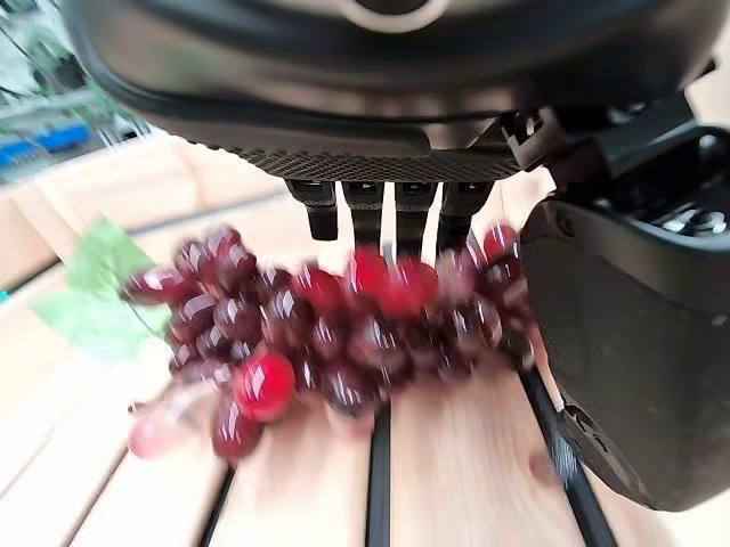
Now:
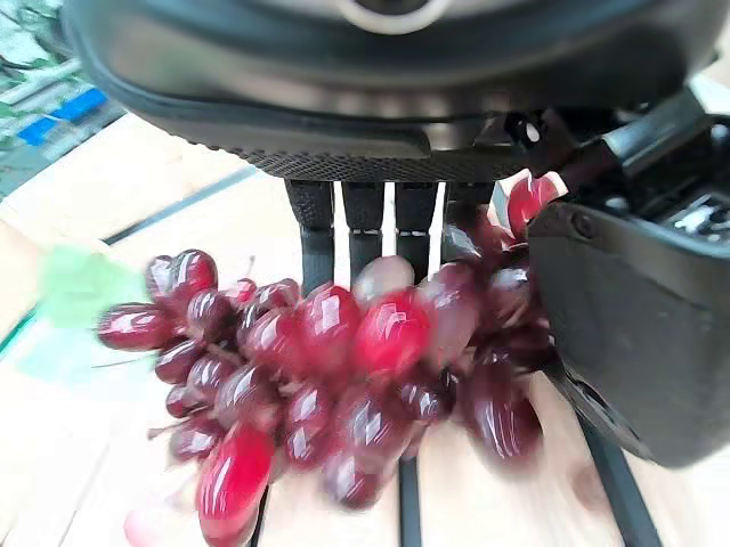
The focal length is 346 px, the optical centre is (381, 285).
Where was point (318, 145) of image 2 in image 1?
on the gripper
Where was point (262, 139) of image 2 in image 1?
on the gripper
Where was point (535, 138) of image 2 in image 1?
on the gripper
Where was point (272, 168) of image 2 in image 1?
on the gripper
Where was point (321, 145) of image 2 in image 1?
on the gripper
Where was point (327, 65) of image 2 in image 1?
on the gripper
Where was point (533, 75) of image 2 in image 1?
on the gripper
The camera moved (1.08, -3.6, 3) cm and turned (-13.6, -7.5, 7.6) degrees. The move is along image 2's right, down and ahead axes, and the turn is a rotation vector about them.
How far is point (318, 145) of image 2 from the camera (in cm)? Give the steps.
Same point in image 1: it moves with the camera, so can't triangulate
Depth by eye ≈ 6.3 cm
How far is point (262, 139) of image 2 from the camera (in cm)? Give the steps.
Same point in image 1: it moves with the camera, so can't triangulate
Depth by eye ≈ 6.3 cm
